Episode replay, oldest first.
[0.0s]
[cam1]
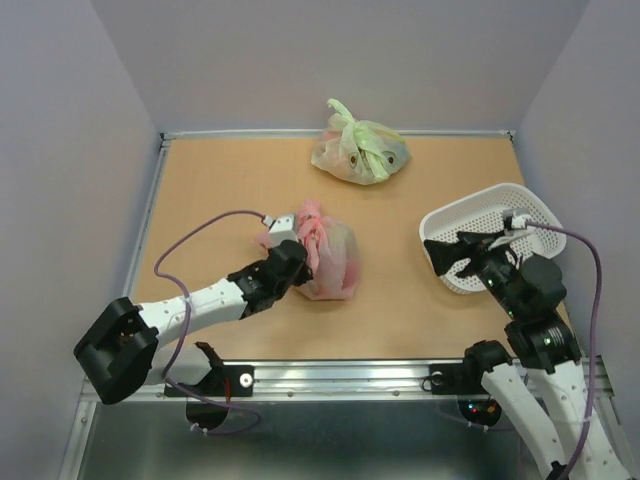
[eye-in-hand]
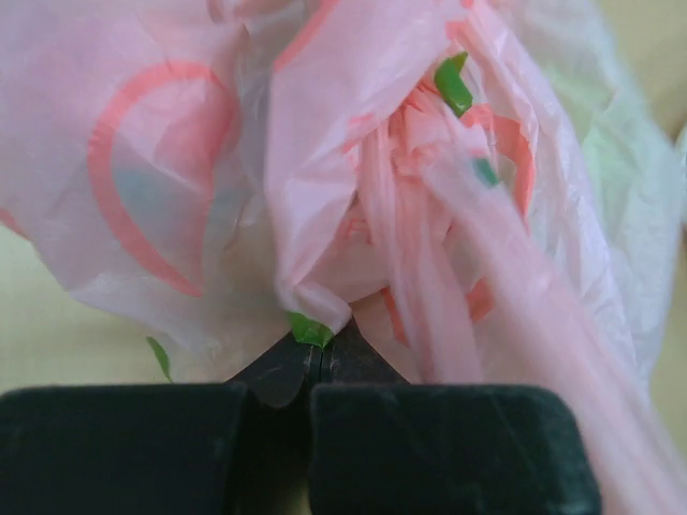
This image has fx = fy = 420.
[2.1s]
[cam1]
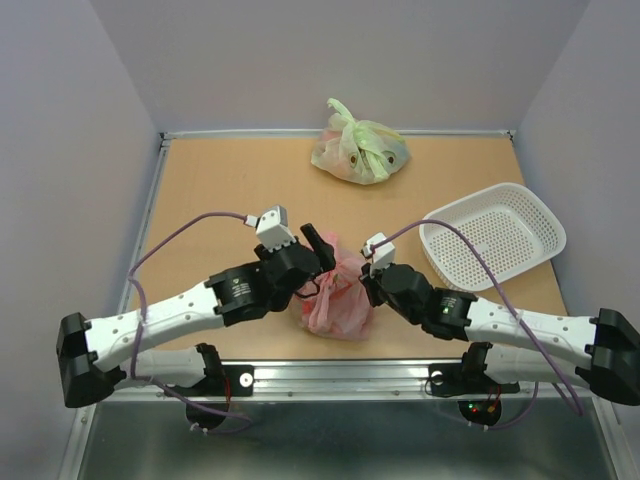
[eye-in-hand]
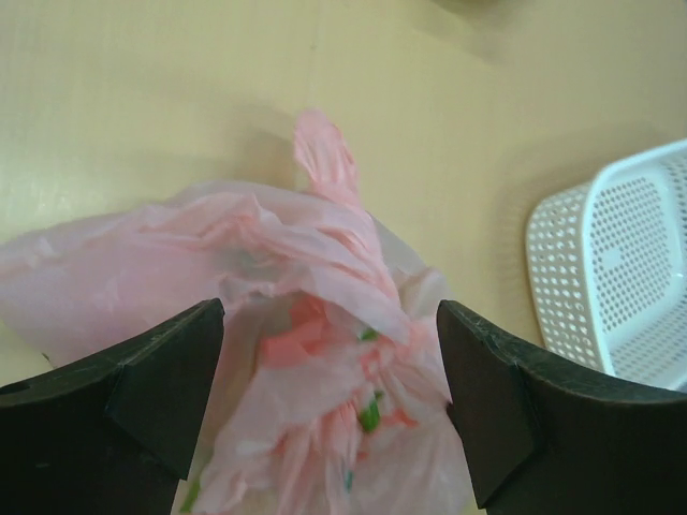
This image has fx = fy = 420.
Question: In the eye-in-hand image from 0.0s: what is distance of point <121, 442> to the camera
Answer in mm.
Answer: 32

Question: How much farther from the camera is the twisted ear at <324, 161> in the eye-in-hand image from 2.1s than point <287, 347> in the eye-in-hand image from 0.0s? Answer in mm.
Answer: 143

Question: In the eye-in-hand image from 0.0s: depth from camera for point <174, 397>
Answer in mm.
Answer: 34

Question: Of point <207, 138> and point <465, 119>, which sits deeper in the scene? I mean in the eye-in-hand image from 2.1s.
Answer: point <465, 119>

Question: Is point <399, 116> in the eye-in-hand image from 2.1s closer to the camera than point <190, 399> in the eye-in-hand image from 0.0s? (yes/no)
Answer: no

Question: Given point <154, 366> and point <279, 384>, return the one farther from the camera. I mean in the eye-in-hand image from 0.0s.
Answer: point <154, 366>

